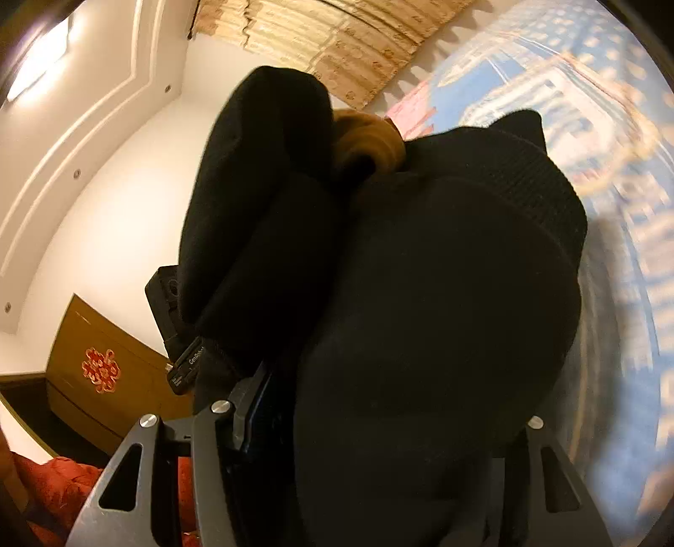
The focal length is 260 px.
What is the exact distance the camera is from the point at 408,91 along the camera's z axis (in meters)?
1.564

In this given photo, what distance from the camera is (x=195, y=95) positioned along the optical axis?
2070mm

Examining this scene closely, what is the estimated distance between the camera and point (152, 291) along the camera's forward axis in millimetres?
209

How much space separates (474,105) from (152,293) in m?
0.540

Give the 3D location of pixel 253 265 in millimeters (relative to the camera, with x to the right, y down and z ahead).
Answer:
(-28, -3, 84)

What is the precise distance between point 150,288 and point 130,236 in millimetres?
2037

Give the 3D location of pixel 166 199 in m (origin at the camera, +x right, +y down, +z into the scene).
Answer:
(-1.447, -0.654, 1.799)

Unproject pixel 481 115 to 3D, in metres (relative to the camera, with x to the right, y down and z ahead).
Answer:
(0.217, -0.246, 0.296)

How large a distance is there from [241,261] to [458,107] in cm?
52.1

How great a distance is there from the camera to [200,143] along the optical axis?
2.061m

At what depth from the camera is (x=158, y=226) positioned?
5.638 ft

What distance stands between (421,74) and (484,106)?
1.671 meters

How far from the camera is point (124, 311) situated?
1.429 meters

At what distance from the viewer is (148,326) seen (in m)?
1.503

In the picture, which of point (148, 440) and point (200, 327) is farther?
point (200, 327)

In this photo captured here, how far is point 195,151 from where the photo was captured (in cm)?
202.0

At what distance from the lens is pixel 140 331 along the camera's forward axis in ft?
4.797

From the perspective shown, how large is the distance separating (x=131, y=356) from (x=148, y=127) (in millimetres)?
2227

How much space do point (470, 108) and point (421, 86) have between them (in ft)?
2.343
